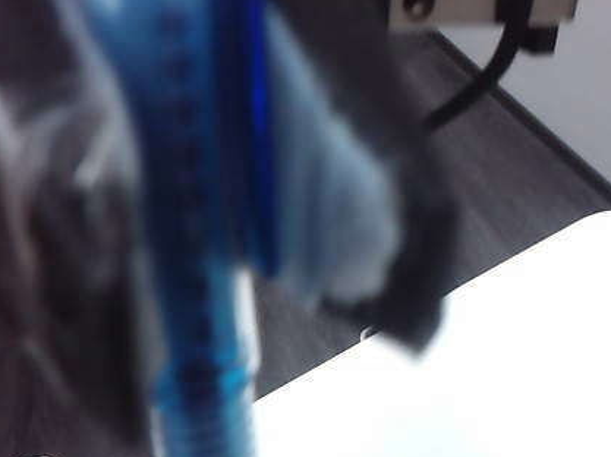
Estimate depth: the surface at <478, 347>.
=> 0.546 m
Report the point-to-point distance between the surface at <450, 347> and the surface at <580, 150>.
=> 1.139 m
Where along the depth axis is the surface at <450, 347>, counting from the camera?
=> 0.557 m
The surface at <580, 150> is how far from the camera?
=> 1.529 m
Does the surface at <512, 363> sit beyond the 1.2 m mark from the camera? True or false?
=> False
